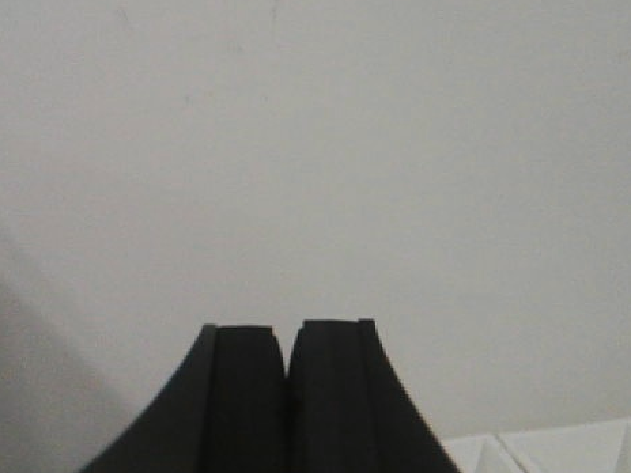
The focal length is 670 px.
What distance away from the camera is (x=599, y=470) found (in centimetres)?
78.3

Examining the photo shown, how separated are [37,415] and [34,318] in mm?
113

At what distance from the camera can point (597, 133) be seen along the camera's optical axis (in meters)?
0.800

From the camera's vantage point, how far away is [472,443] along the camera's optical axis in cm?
77.5

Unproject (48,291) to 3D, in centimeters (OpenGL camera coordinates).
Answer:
(-30.1, -6.2, -75.2)

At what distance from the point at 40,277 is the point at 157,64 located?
0.273 meters

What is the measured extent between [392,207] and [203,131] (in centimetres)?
23.5

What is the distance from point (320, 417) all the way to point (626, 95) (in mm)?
818

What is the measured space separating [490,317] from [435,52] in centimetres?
31.9

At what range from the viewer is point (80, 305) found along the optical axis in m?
0.759

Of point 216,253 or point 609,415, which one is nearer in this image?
point 216,253

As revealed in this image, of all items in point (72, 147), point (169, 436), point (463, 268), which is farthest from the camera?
point (463, 268)

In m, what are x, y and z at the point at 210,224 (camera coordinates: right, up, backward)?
(-0.120, 0.013, -0.762)

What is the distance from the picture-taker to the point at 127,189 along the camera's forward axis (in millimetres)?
745

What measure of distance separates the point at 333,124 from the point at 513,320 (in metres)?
0.318

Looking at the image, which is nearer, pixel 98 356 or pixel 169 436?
pixel 169 436

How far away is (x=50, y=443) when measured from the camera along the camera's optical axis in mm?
781

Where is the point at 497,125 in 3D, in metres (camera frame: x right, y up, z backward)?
(0.210, 0.129, -0.784)

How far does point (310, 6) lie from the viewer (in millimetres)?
738

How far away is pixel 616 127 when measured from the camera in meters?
0.801

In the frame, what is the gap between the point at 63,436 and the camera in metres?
0.781

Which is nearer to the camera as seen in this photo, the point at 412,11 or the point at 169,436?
the point at 169,436

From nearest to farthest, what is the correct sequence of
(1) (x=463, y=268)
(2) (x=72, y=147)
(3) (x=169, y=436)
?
(3) (x=169, y=436) → (2) (x=72, y=147) → (1) (x=463, y=268)
